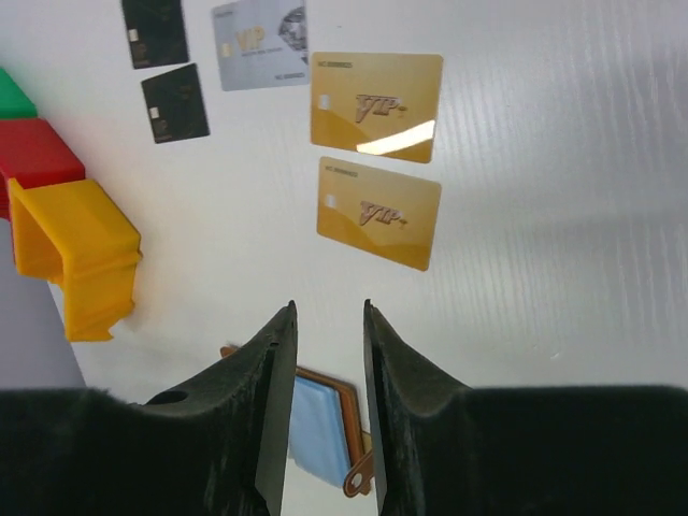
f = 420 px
The camera is separated from point <467, 319> by 242 millimeters.
Of point <305, 245> and point <46, 296>, the lower depth value goes to point <305, 245>.
Of point <257, 109> and point <18, 186>, the more remote from the camera is point <18, 186>.
In this image, the depth of point <70, 313> is roughly 440 millimeters.
A straight line from point <70, 313> to point <305, 245> would be 302 millimeters long.
Point <233, 139> appears at a camera distance of 317 millimeters.
Going straight from point <46, 296> to point <18, 186> covers 441 millimeters.
